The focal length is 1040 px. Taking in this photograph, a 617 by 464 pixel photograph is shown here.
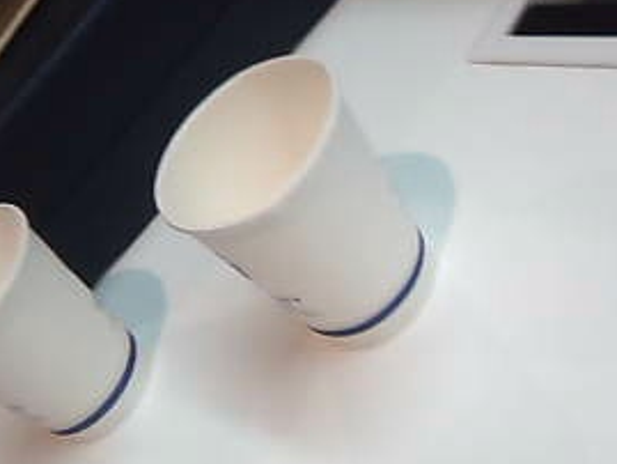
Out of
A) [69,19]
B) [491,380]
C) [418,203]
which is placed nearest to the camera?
[491,380]

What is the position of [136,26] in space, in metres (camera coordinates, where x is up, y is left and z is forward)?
(0.092, 0.078, 0.482)

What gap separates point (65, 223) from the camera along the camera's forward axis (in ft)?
1.592

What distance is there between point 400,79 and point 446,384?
17.2cm

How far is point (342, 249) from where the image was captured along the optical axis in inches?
13.40

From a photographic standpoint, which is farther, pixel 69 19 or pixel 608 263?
pixel 69 19

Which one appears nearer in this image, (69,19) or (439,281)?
(439,281)

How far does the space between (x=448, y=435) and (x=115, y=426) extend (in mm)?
159

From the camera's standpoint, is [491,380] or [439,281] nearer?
[491,380]

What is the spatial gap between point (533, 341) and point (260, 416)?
0.108 metres

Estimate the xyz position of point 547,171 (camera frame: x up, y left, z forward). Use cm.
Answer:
(2.2, -8.6, 38.4)

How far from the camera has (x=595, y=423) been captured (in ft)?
1.005

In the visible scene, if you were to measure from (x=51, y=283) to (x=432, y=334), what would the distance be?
14.6cm

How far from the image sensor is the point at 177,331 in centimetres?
44.8

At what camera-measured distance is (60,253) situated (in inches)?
19.18

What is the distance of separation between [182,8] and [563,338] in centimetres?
25.2

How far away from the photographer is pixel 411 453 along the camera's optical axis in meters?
0.336

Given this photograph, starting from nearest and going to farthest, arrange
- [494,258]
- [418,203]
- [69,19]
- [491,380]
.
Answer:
[491,380] → [494,258] → [418,203] → [69,19]

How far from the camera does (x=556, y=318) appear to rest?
0.339m

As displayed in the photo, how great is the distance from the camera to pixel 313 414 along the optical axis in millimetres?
372

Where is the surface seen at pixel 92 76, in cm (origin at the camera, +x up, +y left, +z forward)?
(6.9, 9.7, 47.7)

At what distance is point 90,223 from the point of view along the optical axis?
49.4cm

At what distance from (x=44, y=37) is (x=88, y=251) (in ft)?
0.325
